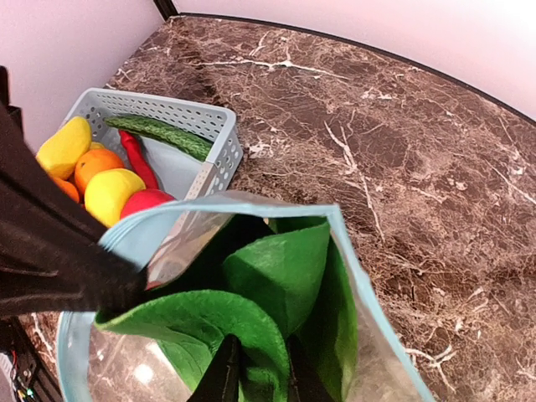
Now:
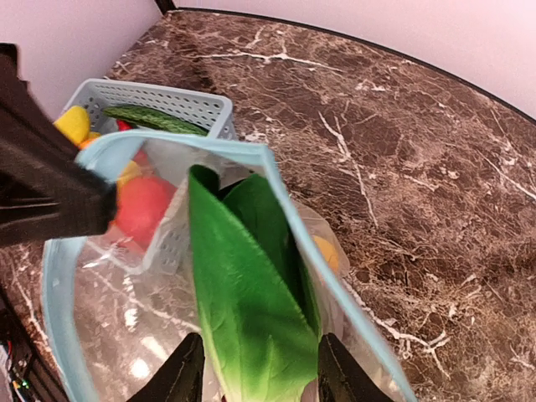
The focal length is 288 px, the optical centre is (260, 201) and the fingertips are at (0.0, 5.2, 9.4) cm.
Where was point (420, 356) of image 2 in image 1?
[425, 370]
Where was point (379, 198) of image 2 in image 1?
[386, 212]
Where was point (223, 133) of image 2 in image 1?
[227, 145]
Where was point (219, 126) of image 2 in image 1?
[223, 138]
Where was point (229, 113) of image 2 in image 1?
[233, 125]
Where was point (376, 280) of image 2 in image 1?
[382, 295]
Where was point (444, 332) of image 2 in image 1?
[450, 346]
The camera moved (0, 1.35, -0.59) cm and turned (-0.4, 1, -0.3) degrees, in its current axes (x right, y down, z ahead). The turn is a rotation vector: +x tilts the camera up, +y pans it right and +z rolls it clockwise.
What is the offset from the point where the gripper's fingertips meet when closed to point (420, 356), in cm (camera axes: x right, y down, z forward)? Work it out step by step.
Match in image 1: (425, 370)
Lens distortion: too large to triangulate
Estimated depth ≈ 24.2 cm
Right of the camera ≈ 16.9 cm
Down from the camera ≈ 16.4 cm
Offset = (right, down, depth) - fingertips = (16.9, 16.4, 24.2) - (0.0, 5.2, 9.4) = (16.9, 11.2, 14.8) cm
Between the fingers? no
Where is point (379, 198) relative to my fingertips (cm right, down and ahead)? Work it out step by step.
Match in image 1: (386, 212)
Lens distortion: small
With the camera's turn undone = (386, 212) rotated by (0.4, -1, 0.3) degrees = (380, 211)
Parallax in y = 211 - 198 = 13 px
Pixels from centre = 211 - 201 = 10 px
Depth = (focal length * move down - pixels from centre * move ahead) / parallax = (288 * 1.35 - 10 * (-0.59)) / 13 = (388.8 - (-5.9)) / 13 = 394.7 / 13 = 30.4 cm
Right of the camera ≈ 13.4 cm
Down from the camera ≈ -0.3 cm
Offset = (right, down, depth) - fingertips = (13.4, -0.3, 30.4) - (0.0, 5.2, 9.4) = (13.4, -5.5, 21.0) cm
Between the fingers? no
